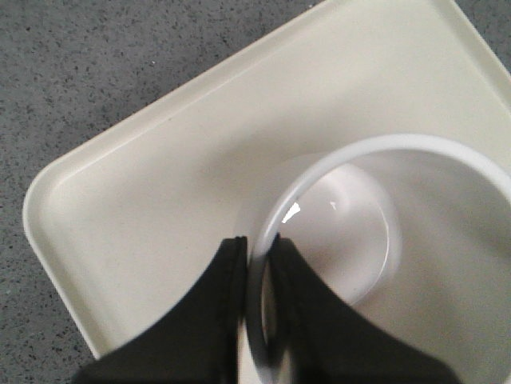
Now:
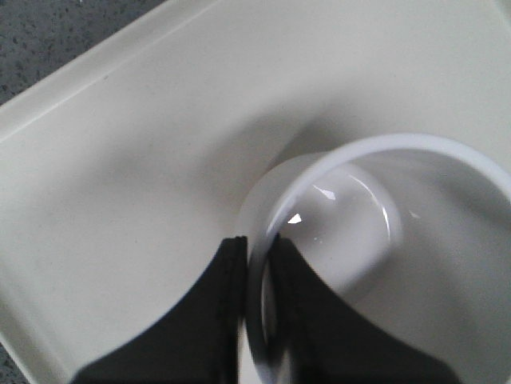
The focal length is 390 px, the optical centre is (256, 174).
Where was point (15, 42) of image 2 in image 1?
[102, 91]
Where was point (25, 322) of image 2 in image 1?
[96, 311]
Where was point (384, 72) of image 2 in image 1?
[386, 117]
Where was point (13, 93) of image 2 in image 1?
[98, 129]
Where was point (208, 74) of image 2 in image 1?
[248, 117]
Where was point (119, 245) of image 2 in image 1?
[173, 250]
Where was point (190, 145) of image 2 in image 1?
[232, 171]
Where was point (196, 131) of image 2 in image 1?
[237, 161]
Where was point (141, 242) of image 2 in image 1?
[191, 248]
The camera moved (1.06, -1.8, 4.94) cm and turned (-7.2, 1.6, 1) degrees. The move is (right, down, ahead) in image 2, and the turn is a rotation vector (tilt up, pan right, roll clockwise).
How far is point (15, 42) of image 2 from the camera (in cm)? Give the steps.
In image 1: (102, 91)
Lens distortion: small
Without the rotation = (102, 91) rotated by (7.2, -1.6, -1) degrees = (82, 40)
Parallax in x = 82 - 15 = 67 px
Pixels from centre = 82 - 256 = -174 px
Depth = (focal length * move right - pixels from centre * move ahead) / parallax = (390 * 1.06 - (-174) * 4.94) / 67 = (413.4 - (-859.56)) / 67 = 1272.96 / 67 = 19.0 cm
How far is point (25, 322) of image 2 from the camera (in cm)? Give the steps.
In image 1: (96, 311)
Lens distortion: small
Without the rotation = (96, 311) rotated by (7.2, -1.6, -1) degrees = (91, 262)
Parallax in x = 91 - 25 = 66 px
Pixels from centre = 91 - 256 = -165 px
Depth = (focal length * move right - pixels from centre * move ahead) / parallax = (390 * 1.06 - (-165) * 4.94) / 66 = (413.4 - (-815.1)) / 66 = 1228.5 / 66 = 18.6 cm
